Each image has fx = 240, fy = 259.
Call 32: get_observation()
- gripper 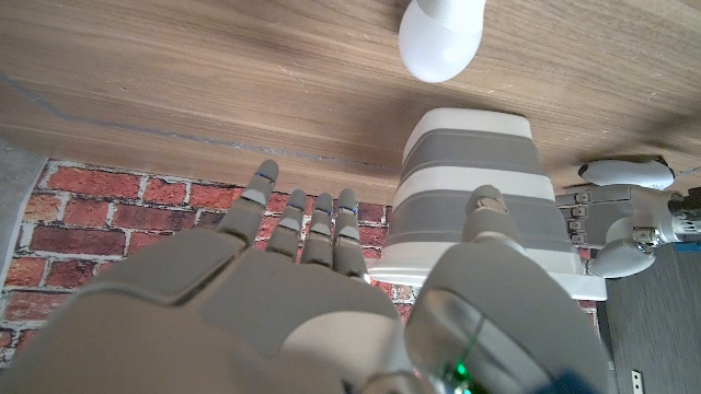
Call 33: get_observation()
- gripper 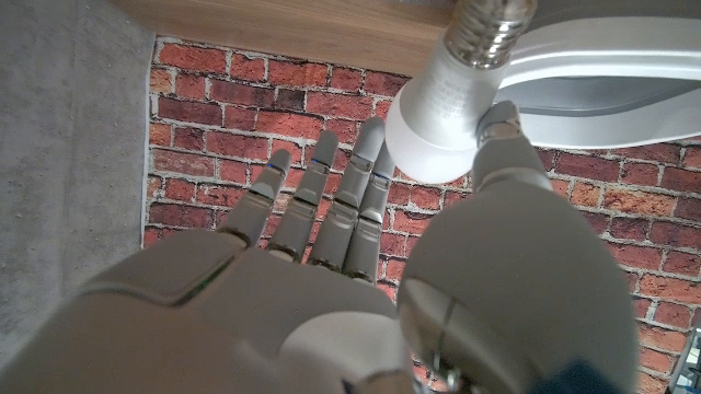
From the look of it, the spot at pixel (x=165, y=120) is 70.2 centimeters from the camera.
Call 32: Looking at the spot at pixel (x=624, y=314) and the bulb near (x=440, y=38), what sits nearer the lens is the bulb near (x=440, y=38).
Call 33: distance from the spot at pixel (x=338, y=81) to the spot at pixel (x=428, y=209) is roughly 42.2 centimeters
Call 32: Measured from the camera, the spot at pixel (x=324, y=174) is 55.7 centimeters away.
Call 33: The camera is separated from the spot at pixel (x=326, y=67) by 68.1 centimeters.
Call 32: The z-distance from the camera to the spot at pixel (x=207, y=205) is 67.1 centimeters.
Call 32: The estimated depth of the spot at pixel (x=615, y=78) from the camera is 24.8 centimeters.
